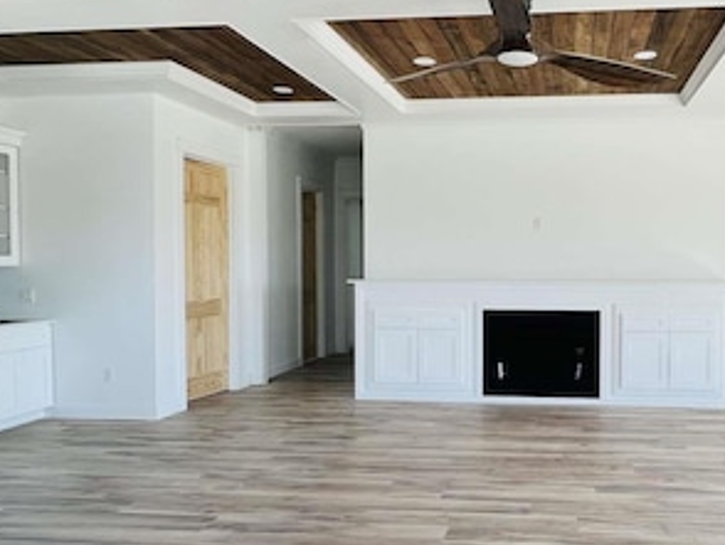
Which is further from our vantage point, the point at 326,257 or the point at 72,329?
the point at 326,257

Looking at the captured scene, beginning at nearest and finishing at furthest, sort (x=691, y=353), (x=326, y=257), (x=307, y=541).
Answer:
(x=307, y=541)
(x=691, y=353)
(x=326, y=257)

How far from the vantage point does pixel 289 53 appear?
4587mm

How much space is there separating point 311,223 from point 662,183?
4.74m

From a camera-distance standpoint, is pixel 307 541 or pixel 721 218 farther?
pixel 721 218

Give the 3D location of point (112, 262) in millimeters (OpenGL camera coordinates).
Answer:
(-1954, 75, -6235)

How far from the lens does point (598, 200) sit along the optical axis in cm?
619

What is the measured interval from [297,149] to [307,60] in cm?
393

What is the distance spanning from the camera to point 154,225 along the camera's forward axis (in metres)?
6.11

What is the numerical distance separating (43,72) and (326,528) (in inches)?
167

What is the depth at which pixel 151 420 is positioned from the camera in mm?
6085

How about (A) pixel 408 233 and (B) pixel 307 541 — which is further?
(A) pixel 408 233

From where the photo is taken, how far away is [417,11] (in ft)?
12.0

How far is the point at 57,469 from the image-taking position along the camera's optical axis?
4833mm

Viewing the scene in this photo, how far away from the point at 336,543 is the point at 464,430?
2184 mm

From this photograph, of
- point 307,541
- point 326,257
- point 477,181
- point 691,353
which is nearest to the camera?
point 307,541

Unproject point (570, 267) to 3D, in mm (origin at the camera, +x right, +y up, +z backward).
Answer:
(2024, 45, -6295)

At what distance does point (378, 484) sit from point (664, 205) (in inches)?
150

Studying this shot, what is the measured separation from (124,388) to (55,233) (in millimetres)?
1413

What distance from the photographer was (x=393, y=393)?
6.49 metres

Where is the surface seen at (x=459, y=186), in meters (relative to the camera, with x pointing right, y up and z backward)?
(0.99, 0.84, -6.62)

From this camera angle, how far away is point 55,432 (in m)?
5.87

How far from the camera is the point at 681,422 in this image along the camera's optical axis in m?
5.06
